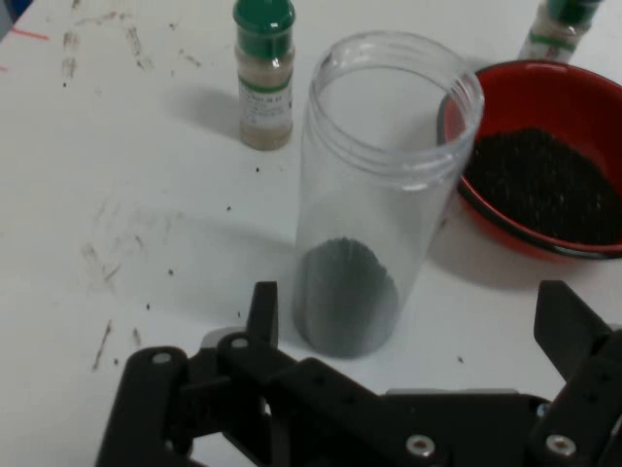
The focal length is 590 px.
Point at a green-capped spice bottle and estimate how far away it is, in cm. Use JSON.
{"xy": [264, 48], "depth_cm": 34.8}
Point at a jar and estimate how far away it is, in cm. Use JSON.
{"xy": [379, 179], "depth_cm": 19.9}
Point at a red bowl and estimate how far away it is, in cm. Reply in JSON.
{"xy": [569, 101], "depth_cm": 40.2}
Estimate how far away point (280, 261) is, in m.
0.368
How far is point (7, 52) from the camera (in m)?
0.455
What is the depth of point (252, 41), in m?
0.345
